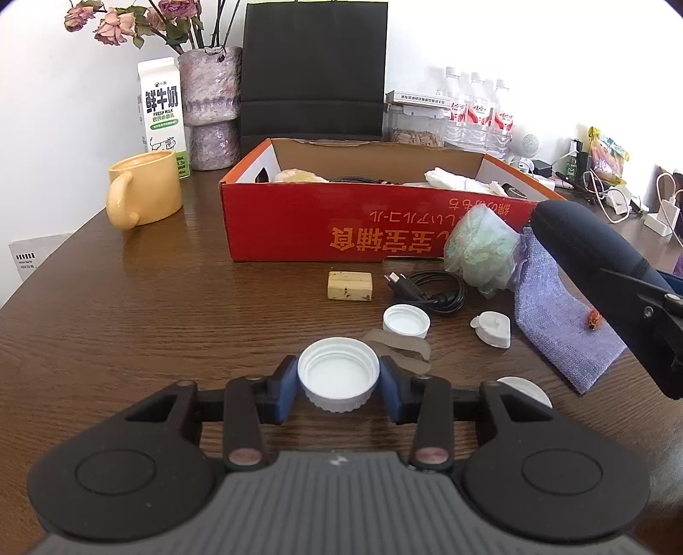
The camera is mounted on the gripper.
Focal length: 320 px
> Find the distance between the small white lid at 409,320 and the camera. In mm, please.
198 mm
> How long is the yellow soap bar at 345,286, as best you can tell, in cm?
3.0 cm
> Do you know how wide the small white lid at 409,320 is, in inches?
1.2 in
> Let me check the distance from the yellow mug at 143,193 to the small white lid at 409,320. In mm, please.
325 mm
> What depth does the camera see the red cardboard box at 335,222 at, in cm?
24.3 cm
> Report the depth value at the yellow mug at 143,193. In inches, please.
12.3 in
